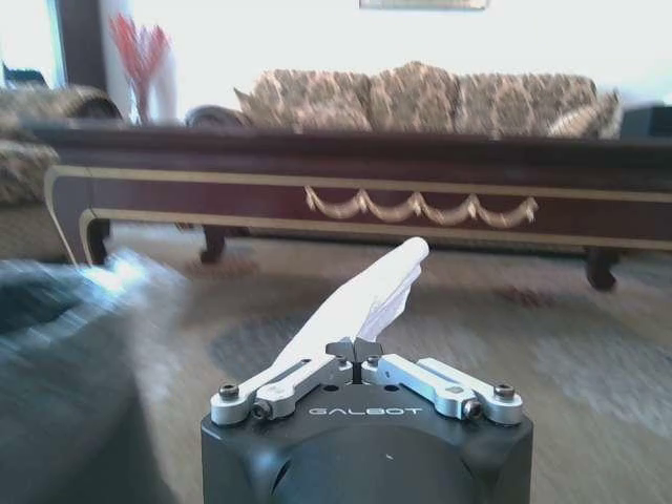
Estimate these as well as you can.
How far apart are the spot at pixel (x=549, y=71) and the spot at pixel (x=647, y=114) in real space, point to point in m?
Approx. 1.98 m
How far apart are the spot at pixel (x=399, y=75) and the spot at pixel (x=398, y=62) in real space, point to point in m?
Approx. 0.28 m
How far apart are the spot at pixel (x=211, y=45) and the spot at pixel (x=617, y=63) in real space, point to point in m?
Approx. 2.61 m
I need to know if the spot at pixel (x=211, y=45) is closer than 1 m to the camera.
No
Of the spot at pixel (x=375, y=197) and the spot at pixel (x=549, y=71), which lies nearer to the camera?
The spot at pixel (x=375, y=197)
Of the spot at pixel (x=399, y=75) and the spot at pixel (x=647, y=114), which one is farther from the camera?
The spot at pixel (x=399, y=75)
